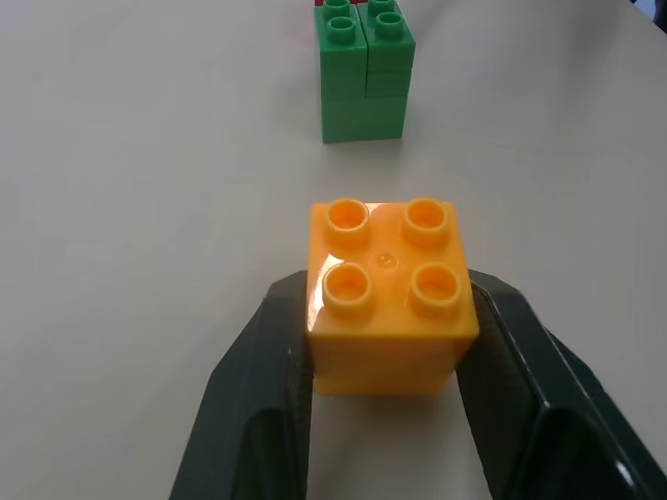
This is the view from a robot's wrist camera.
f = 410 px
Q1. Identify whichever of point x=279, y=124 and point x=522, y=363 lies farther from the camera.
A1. point x=279, y=124

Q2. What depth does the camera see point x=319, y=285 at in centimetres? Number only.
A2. 7.8

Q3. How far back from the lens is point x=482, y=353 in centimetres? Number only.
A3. 7.5

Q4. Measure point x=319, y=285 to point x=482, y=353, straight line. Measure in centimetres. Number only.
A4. 3.3

